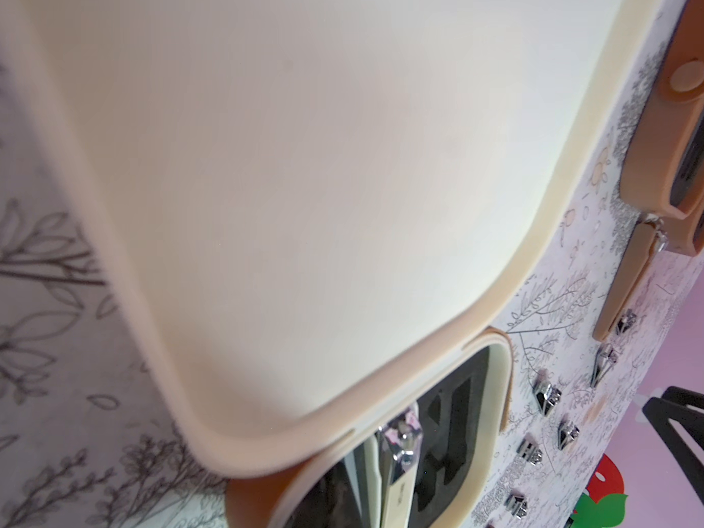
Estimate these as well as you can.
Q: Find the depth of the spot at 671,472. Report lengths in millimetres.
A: 545 mm
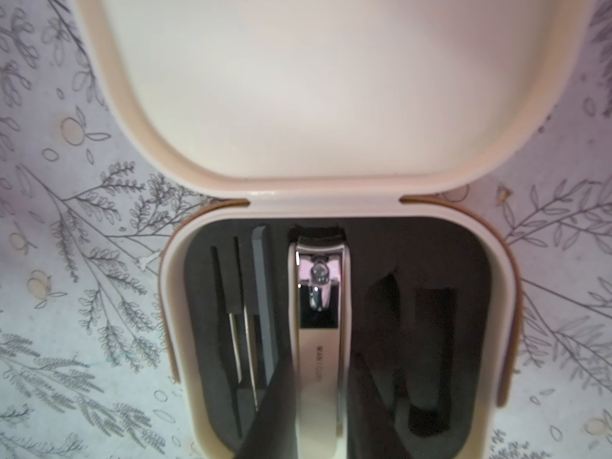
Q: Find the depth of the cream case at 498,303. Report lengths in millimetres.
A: 87 mm
